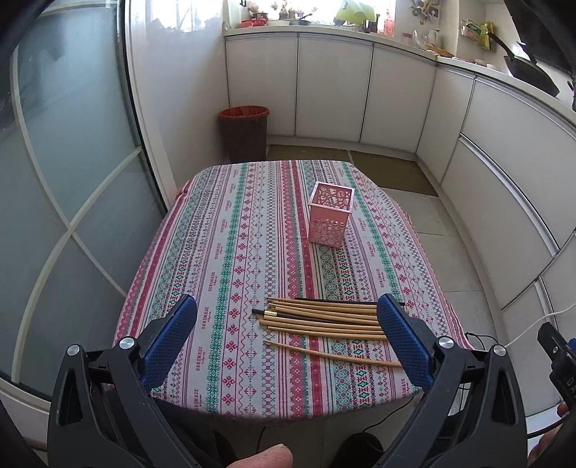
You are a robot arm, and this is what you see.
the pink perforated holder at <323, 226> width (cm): 6.7
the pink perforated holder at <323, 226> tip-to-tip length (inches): 4.7
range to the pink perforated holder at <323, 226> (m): 0.405
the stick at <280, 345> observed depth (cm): 30.0
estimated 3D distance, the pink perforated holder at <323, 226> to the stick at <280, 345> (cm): 22.0
